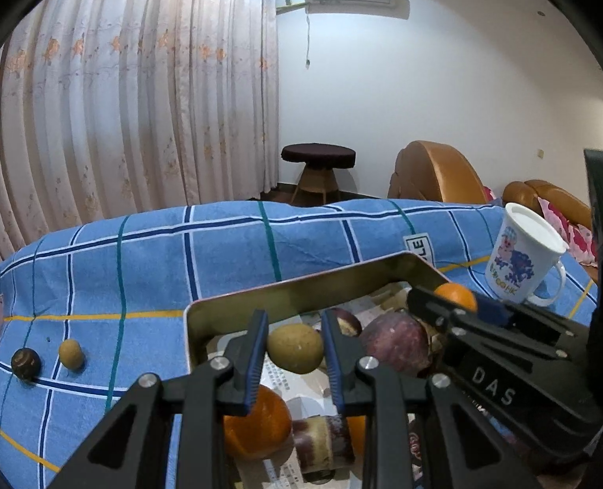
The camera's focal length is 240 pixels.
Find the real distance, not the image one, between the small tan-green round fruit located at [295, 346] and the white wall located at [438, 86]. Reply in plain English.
The distance separating the small tan-green round fruit located at [295, 346] and the white wall located at [438, 86] is roughly 252.5 centimetres.
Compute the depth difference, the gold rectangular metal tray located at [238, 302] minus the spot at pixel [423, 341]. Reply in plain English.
Relative to the camera, the gold rectangular metal tray located at [238, 302] is deeper than the spot at pixel [423, 341] by 3.4 centimetres.
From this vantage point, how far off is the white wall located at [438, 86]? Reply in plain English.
The white wall located at [438, 86] has a depth from the camera of 162.4 centimetres.
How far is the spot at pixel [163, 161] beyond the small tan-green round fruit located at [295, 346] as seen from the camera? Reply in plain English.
From the camera, the spot at pixel [163, 161] is more distant than the small tan-green round fruit located at [295, 346] by 92.7 centimetres.
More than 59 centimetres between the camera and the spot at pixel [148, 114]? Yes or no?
yes
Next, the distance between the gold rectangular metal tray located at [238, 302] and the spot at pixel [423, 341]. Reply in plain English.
The distance of the gold rectangular metal tray located at [238, 302] from the spot at pixel [423, 341] is about 12.6 centimetres.
